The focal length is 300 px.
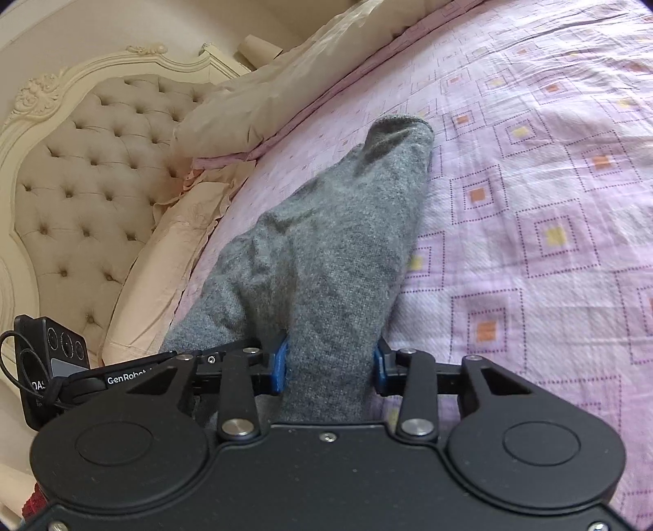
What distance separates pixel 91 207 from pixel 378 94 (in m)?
0.972

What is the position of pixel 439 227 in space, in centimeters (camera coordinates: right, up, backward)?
(6.2, 2.3, -16.4)

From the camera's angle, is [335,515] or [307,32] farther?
[307,32]

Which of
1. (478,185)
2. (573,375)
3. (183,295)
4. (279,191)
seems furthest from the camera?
(183,295)

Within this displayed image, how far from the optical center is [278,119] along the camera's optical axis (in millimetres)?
652

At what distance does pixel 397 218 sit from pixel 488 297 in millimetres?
59

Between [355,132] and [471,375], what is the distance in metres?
0.344

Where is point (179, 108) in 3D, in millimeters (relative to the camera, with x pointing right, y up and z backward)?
(-657, 695, -1075)

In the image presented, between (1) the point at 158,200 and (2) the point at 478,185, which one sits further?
(1) the point at 158,200

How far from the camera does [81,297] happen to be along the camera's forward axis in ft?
2.370

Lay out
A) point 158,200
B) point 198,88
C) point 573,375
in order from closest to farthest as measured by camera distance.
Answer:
point 573,375, point 158,200, point 198,88

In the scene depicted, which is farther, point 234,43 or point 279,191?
point 234,43

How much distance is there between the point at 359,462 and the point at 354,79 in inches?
24.88

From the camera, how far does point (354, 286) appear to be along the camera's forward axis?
0.131 m

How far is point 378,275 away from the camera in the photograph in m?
0.133

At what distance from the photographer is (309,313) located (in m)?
0.132

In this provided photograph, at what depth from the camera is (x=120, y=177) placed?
34.42 inches

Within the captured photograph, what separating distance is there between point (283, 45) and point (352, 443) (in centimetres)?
230.5

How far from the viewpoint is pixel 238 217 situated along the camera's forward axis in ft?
1.796

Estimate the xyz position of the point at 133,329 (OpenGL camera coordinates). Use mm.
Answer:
(-434, -134, -560)

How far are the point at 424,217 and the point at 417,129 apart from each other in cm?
7.3

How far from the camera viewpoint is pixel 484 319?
0.382ft

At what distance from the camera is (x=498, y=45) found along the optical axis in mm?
217
